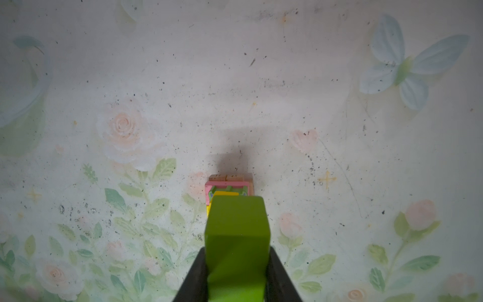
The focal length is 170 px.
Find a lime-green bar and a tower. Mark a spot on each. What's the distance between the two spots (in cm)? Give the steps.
Lime-green bar: at (237, 246), depth ≈ 7.4 cm
Tower: at (230, 187), depth ≈ 22.0 cm
Gap across the image ≈ 0.9 cm
Depth gap = 22.0 − 7.4 = 14.6 cm
Distance = √(gap across the image² + depth gap²) = √(0.9² + 14.6²) = 14.6 cm
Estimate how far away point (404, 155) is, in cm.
23.1
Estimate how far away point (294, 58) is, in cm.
22.2
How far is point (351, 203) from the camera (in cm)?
25.4
